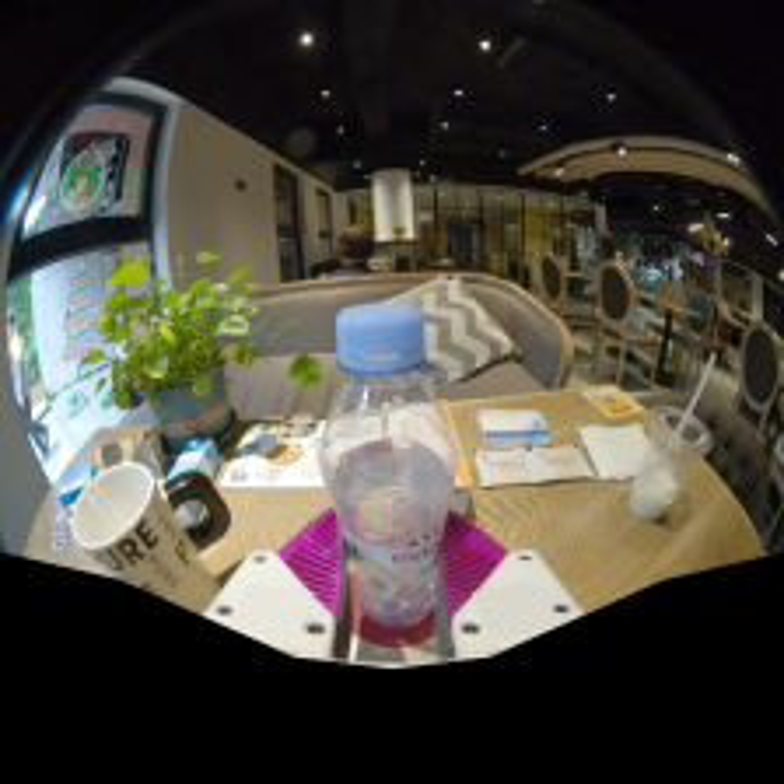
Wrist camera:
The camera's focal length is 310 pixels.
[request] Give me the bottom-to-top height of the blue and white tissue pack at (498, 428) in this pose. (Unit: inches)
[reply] 1.0 inches
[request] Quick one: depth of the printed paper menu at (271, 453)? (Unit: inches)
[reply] 15.3 inches
